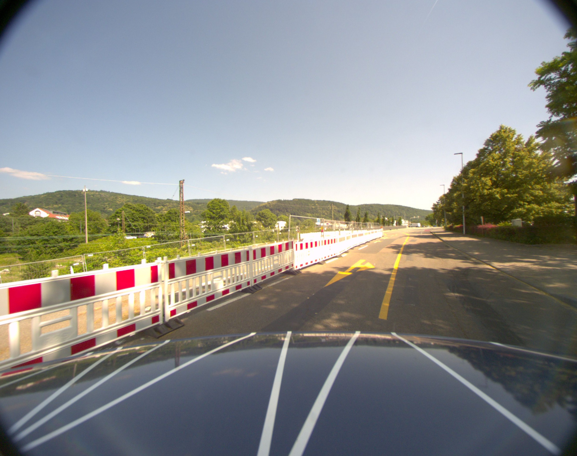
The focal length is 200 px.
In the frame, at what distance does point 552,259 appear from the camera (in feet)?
28.1

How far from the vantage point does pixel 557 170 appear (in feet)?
33.7

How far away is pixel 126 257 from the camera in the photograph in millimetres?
19517

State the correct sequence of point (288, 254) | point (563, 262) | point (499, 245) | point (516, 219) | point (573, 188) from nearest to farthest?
1. point (288, 254)
2. point (563, 262)
3. point (573, 188)
4. point (499, 245)
5. point (516, 219)

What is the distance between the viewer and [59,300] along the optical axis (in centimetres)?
212

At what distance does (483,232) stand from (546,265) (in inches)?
571

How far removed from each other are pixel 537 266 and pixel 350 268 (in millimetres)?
6764

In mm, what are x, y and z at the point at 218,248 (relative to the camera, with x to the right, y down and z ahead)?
(-8985, 2333, 25408)

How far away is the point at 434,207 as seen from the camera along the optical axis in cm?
5972

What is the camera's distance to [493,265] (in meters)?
8.21

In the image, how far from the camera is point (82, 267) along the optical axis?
17.2 metres

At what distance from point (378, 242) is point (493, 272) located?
13305 millimetres

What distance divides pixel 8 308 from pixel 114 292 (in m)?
0.77

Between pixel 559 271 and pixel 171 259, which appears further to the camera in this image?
pixel 171 259

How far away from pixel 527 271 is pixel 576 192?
7.38 m

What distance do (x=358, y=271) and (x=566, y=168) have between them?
15.0 m

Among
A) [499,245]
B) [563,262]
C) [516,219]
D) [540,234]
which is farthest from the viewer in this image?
[516,219]

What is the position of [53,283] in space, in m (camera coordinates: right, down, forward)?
(-18.09, 4.10, 15.49)

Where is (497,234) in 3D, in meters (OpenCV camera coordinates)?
(16.52, 0.36, 16.08)

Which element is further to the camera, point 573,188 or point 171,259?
point 171,259

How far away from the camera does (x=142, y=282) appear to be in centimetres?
281

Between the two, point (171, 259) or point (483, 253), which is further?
point (171, 259)

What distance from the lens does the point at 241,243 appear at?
28144 mm
